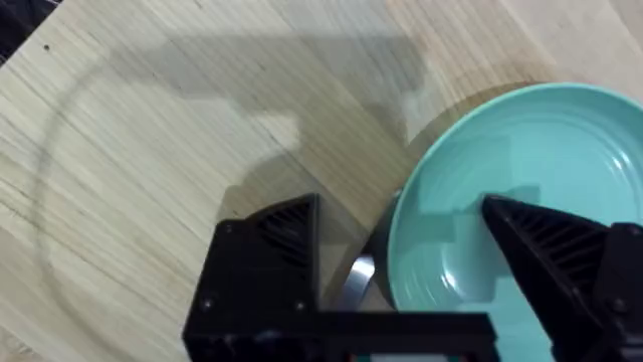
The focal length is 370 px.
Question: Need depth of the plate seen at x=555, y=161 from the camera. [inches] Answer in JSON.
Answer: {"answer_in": 8.3}

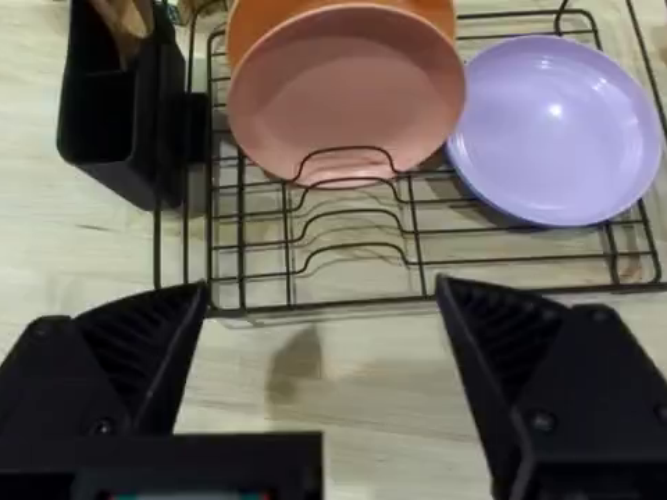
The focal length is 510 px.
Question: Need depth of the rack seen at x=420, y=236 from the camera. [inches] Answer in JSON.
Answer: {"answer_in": 17.4}

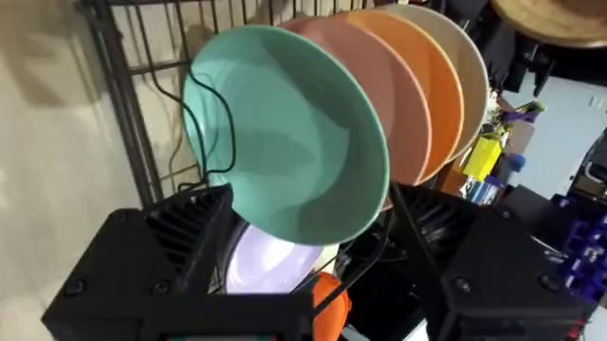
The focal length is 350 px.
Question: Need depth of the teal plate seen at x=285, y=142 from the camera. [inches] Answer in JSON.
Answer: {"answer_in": 10.1}

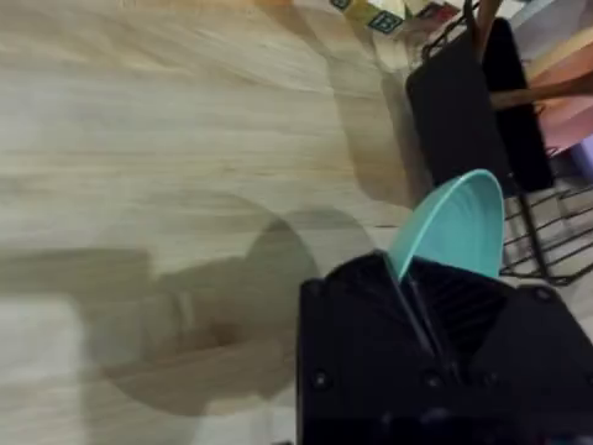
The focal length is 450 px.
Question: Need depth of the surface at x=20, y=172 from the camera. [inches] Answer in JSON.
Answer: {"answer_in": 12.2}

